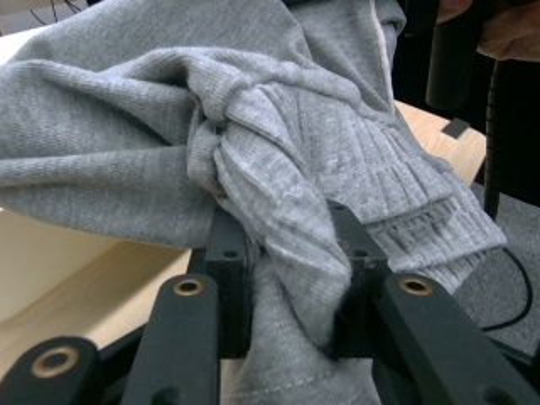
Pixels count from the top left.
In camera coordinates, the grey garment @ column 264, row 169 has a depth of 90 mm.
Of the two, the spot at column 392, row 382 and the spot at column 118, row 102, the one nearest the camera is the spot at column 392, row 382.
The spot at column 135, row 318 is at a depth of 243 mm.
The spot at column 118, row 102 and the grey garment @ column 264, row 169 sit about 51 mm from each other.
